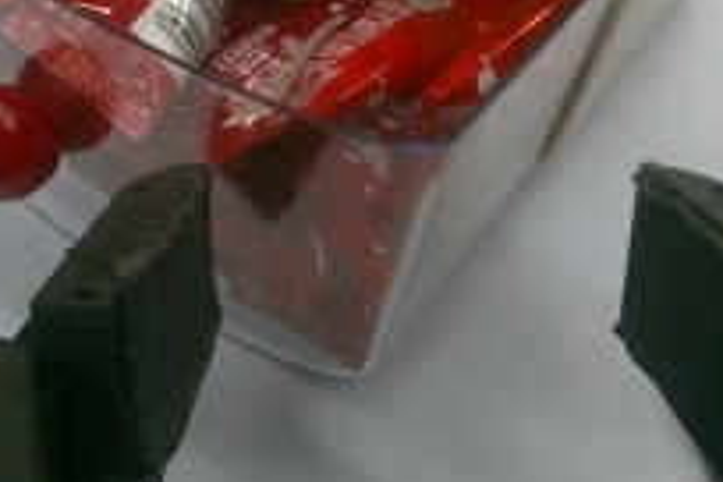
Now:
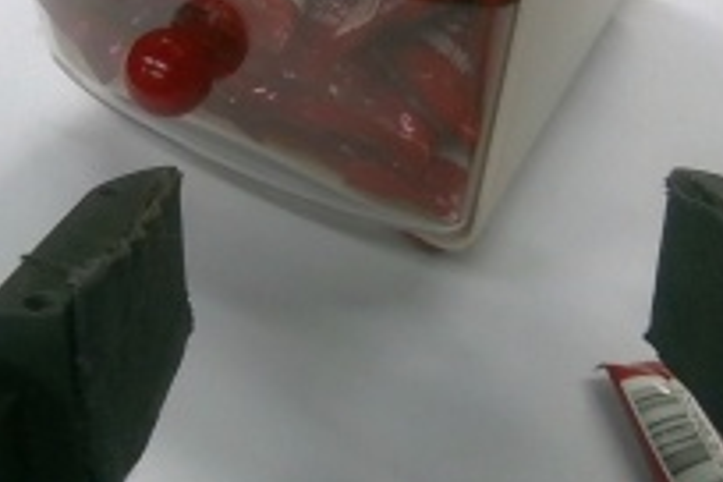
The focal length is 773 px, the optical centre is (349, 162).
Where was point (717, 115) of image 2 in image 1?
out of view
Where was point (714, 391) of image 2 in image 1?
on the gripper
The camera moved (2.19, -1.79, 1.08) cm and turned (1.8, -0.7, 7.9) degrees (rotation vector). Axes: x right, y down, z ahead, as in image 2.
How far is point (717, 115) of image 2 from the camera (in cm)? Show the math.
Same point in image 1: out of view, so can't triangulate
Depth by eye ≈ 22.7 cm
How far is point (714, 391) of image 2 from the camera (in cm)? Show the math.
Same point in image 1: it moves with the camera, so can't triangulate
Depth by eye ≈ 8.5 cm
